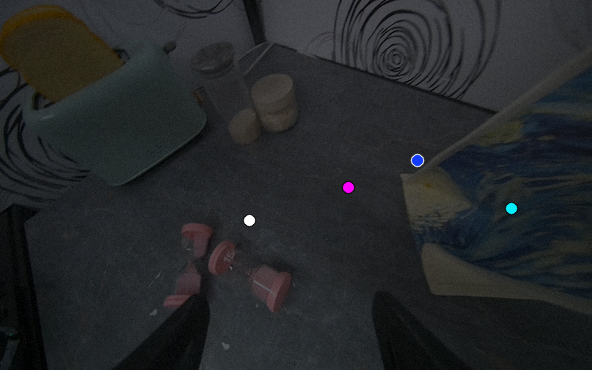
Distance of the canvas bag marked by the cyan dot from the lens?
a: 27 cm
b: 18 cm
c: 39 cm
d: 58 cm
b: 18 cm
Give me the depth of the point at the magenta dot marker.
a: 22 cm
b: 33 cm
b: 33 cm
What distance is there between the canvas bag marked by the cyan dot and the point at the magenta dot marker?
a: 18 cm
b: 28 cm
a: 18 cm
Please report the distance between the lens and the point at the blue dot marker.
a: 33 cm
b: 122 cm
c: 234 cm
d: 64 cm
a: 33 cm
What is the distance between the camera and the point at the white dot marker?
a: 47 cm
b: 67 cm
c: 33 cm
c: 33 cm
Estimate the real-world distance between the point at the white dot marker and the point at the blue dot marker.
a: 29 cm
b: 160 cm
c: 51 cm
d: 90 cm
a: 29 cm
